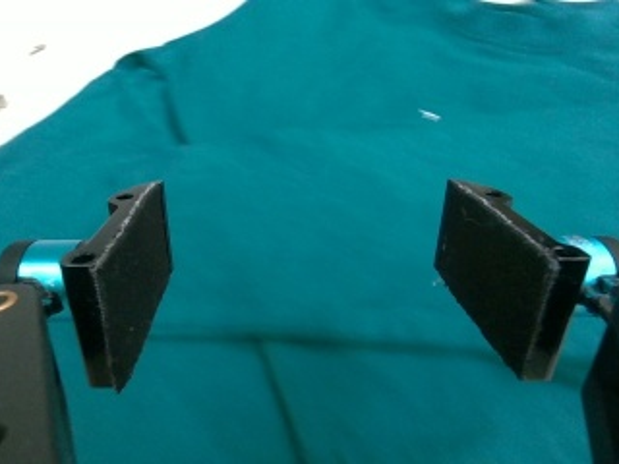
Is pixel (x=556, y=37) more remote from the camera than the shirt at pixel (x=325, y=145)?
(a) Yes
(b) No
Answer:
a
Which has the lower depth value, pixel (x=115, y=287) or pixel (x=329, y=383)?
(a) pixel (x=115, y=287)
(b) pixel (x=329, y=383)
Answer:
a
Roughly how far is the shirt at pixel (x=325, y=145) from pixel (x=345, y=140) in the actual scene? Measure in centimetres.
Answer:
1.1 centimeters
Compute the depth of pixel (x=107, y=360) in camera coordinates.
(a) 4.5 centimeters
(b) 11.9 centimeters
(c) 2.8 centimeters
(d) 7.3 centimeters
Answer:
d
